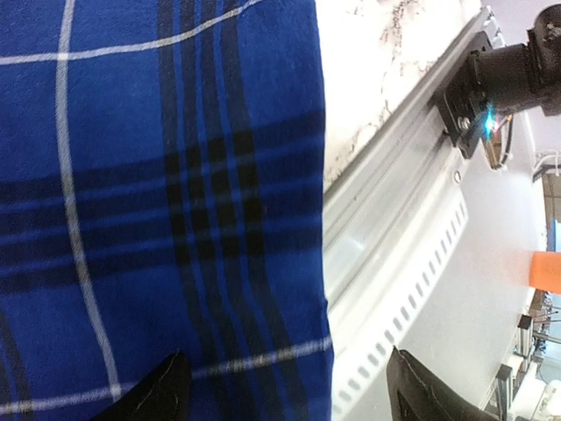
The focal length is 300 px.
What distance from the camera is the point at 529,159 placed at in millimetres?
370

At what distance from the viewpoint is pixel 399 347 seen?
0.637 feet

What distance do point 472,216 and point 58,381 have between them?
1.039 feet

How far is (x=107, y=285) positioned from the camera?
0.093 meters

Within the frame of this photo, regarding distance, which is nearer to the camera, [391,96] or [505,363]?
[391,96]

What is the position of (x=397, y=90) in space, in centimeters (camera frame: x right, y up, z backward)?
(7.3, 8.2, -17.2)

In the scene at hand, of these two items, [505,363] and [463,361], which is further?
[505,363]

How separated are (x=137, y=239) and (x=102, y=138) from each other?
3.9cm

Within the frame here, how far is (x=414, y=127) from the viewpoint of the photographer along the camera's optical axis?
0.605 feet

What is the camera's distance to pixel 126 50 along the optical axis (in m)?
0.090

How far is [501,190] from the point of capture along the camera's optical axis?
0.290 m

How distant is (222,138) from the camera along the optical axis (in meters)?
0.106

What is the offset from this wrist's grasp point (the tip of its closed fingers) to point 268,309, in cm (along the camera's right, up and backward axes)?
(-0.8, 1.7, -1.8)

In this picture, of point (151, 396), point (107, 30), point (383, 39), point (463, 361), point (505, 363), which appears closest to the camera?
point (151, 396)

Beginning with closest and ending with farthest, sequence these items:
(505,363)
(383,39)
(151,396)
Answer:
(151,396) → (383,39) → (505,363)

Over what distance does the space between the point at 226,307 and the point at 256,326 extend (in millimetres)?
14

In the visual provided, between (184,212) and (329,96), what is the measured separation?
93mm

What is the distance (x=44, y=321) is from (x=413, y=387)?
0.415 feet

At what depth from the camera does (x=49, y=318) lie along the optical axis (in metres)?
0.080

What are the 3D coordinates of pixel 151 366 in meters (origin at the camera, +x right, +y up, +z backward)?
(-0.054, -0.060, -0.099)

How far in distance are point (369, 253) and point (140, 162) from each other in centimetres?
13.0

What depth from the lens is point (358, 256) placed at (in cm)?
16.3

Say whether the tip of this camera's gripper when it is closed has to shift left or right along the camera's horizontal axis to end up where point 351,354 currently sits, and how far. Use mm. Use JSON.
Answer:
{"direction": "right", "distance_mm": 40}

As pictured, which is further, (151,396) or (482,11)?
(482,11)

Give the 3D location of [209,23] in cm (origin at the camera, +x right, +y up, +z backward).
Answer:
(-3.1, 7.8, -10.0)

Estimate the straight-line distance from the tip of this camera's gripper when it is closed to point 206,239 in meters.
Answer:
0.056

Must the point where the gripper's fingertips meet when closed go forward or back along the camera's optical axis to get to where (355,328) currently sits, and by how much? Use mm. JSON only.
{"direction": "forward", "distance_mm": 75}
